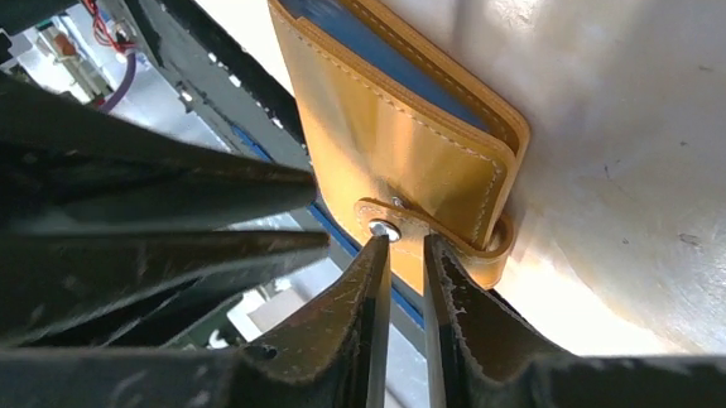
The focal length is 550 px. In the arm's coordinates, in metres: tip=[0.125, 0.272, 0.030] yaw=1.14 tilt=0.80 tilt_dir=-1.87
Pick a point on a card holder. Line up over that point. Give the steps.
Card holder: at (416, 134)
Spot straight below the gripper: (413, 239)
Gap right in the image ≈ -0.002 m
Gap up in the image ≈ 0.041 m
Image right, in the arm's axes = (cos(yaw), sin(yaw)) = (cos(1.14), sin(1.14)) = (0.418, 0.909)
Image up, in the arm's axes = (-sin(yaw), cos(yaw)) = (-0.909, 0.418)
Move = gap right · image right + gap up · image up = -0.002 · (0.418, 0.909) + 0.041 · (-0.909, 0.418) = (-0.038, 0.015) m
New position = tip + move = (0.125, 0.272) + (-0.038, 0.015) = (0.087, 0.287) m
Length of the move = √((-0.038)² + 0.015²) = 0.041 m
Lined up before the move (within 0.02 m)? 0.041 ≥ 0.02, so no
